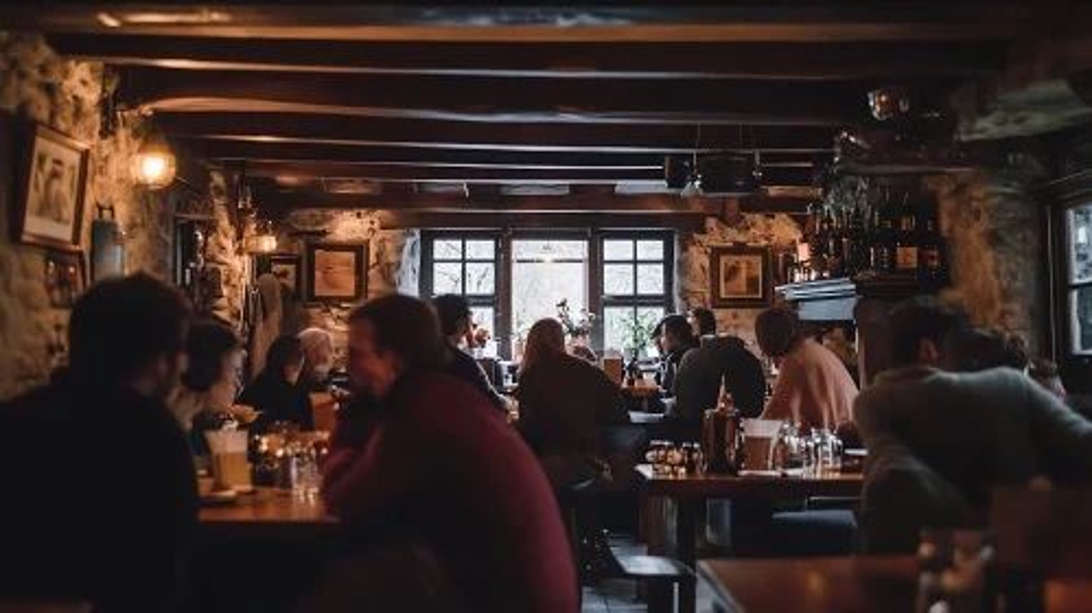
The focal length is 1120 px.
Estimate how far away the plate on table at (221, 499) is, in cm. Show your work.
Opposite edges: (200, 499), (238, 497)
Real size ≈ 10.8 cm
Size in pixels = sqrt((238 - 200)^2 + (499 - 497)^2) = 38 px
Distance from the camera = focal length * real size / size in pixels = 1120 * 10.8 / 38 = 318.3 cm
